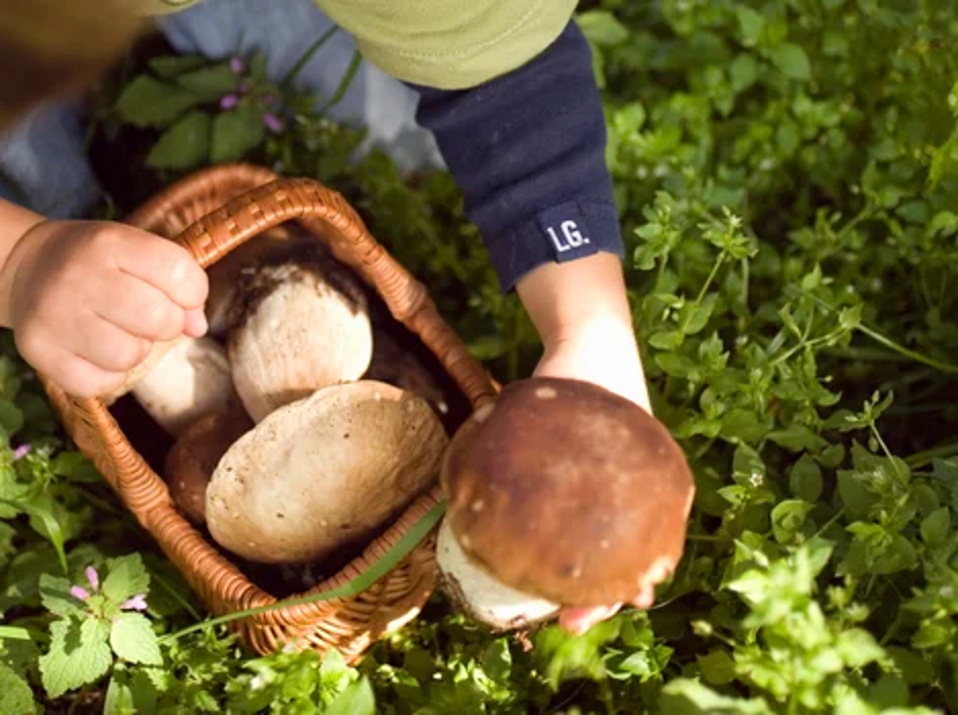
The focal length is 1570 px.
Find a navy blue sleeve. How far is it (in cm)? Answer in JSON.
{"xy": [532, 158], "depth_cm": 72.2}
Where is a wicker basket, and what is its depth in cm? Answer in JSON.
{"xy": [148, 493], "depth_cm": 68.3}
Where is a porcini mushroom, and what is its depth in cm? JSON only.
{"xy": [564, 497], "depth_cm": 56.2}
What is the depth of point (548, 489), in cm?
56.3
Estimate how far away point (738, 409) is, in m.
0.69
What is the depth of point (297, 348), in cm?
69.4
